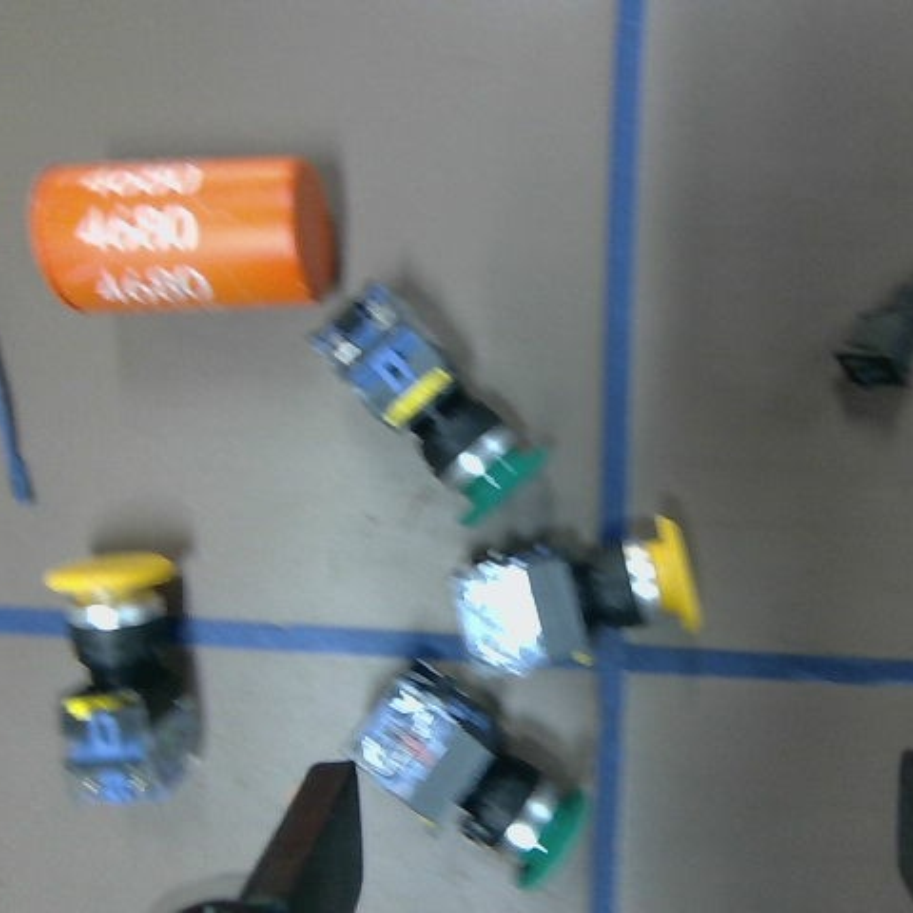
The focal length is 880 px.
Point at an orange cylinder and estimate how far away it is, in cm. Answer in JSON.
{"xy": [181, 233], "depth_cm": 26.8}
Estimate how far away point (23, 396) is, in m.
0.310
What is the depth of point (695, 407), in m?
0.307
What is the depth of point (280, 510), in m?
0.311
